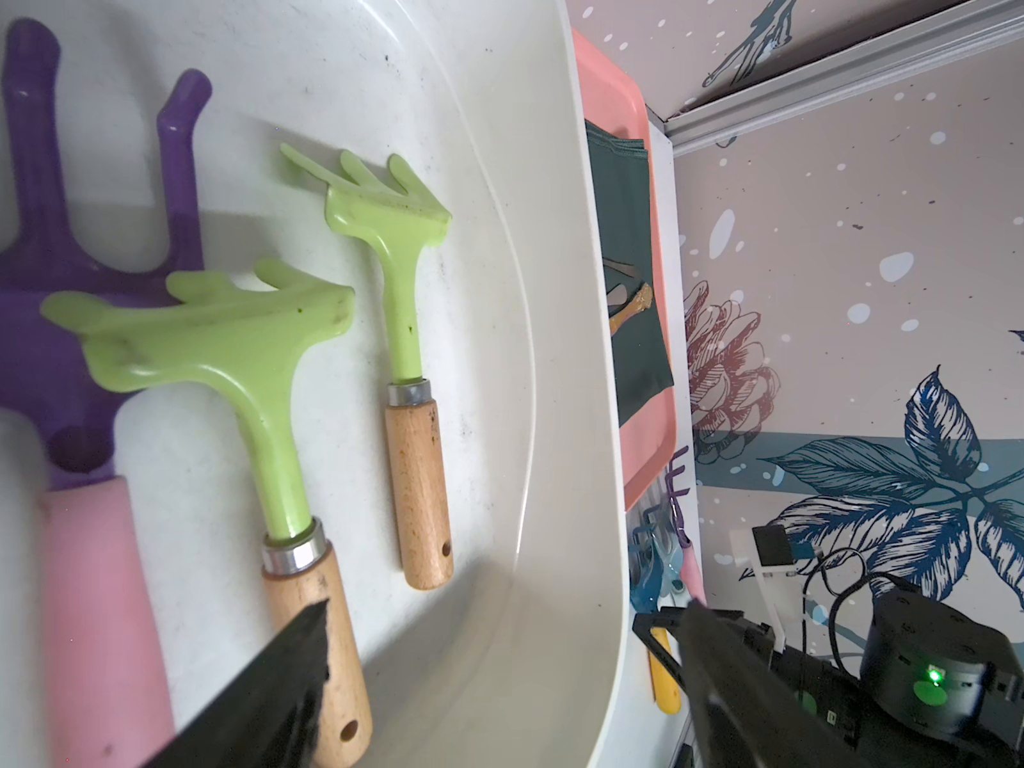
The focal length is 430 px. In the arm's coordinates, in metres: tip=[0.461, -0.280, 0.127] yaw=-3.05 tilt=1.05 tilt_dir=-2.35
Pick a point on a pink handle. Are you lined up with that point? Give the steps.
Pink handle: pixel (109, 697)
Going straight down, the gripper lands at: (318, 560)
Offset right in the picture ≈ -0.047 m
Offset up in the picture ≈ -0.023 m
Picture right, in the arm's axes = (cos(yaw), sin(yaw)) = (cos(-3.05), sin(-3.05)) = (-0.996, -0.091)
Picture up, in the arm's axes = (-sin(yaw), cos(yaw)) = (0.091, -0.996)
Move = offset right · picture right + offset up · picture up = -0.047 · (-0.996, -0.091) + (-0.023) · (0.091, -0.996) = (0.045, 0.027) m
Target = tip + move = (0.461, -0.280) + (0.045, 0.027) = (0.506, -0.253) m
Distance to move = √(0.045² + 0.027²) = 0.052 m
Lined up (within 0.02 m)? 0.052 ≥ 0.02, so no
